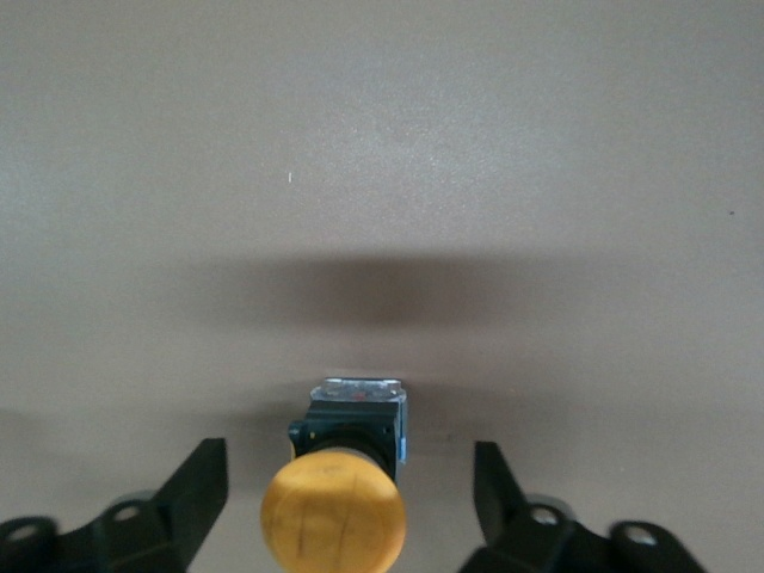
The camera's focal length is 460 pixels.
If I wanted my jaws lined up with the yellow button at <332, 515>, how far would I slide sideways? Report lengths in millimetres.
Answer: Left: 3 mm
